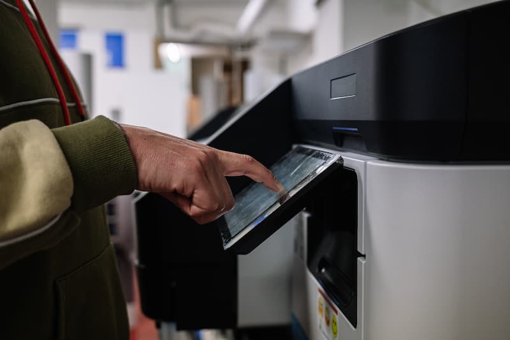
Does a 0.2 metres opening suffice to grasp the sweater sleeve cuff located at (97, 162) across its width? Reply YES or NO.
YES
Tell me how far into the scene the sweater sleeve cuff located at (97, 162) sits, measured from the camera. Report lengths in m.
I'd say 0.676 metres.
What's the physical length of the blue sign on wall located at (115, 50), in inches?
10.1 inches, roughly.
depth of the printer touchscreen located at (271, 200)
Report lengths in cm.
Maybe 80.0 centimetres.
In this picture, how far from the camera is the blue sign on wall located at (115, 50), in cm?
Roughly 476.7 centimetres.
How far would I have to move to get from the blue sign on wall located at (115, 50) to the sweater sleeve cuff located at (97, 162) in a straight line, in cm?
Straight line: 428.4 centimetres.
